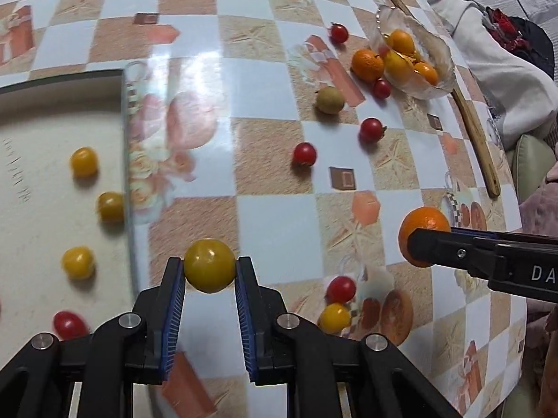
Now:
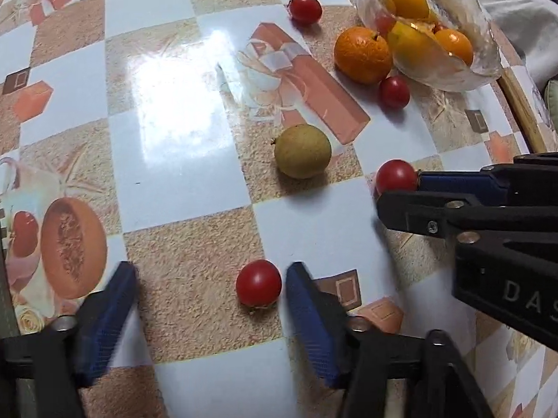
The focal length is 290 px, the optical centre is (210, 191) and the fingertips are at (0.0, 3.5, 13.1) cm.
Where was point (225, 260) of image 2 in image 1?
[285, 144]
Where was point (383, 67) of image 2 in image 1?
[377, 73]
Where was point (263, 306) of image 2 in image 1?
[307, 166]
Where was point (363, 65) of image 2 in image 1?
[366, 69]
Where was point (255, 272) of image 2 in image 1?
[304, 146]
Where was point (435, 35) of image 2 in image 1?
[413, 63]
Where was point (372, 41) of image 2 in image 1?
[374, 57]
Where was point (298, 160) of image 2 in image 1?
[329, 102]
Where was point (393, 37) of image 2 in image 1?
[387, 59]
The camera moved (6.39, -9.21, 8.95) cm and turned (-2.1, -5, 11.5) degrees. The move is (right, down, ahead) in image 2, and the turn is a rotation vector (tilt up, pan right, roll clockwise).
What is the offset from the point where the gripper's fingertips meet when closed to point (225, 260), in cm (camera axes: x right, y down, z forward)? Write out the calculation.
In image 1: (285, 144)
Lens distortion: small
Without the rotation = (285, 144) rotated by (2.1, 5, -11.5) degrees = (301, 115)
Disparity in y = 115 - 260 = -145 px
Pixels from centre = 115 - 191 = -76 px
Depth = (focal length * move down - pixels from centre * move ahead) / disparity = (290 * (-9.21) - (-76) * 8.95) / (-145) = (-2670.9 - (-680.2)) / (-145) = -1990.7 / (-145) = 13.7 cm
Right of the camera = (x - centre x) * depth / focal length = (225 - 210) * 13.7 / 290 = 0.7 cm
Down from the camera = (y - centre y) * depth / focal length = (260 - 191) * 13.7 / 290 = 3.3 cm
Offset = (right, down, depth) - fingertips = (0.7, 3.3, 13.7) - (0.0, 3.5, 13.1) = (0.7, -0.2, 0.6) cm
Would closing now pinch that exact spot? maybe
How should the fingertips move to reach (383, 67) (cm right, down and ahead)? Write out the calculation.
In image 1: (377, 73)
Lens distortion: too large to triangulate
Estimated depth ≈ 13.2 cm
Right of the camera ≈ 9.8 cm
Down from the camera ≈ -7.0 cm
Offset = (right, down, depth) - fingertips = (9.8, -7.0, 13.2) - (0.0, 3.5, 13.1) = (9.8, -10.5, 0.1) cm
Would closing now pinch that exact spot? no
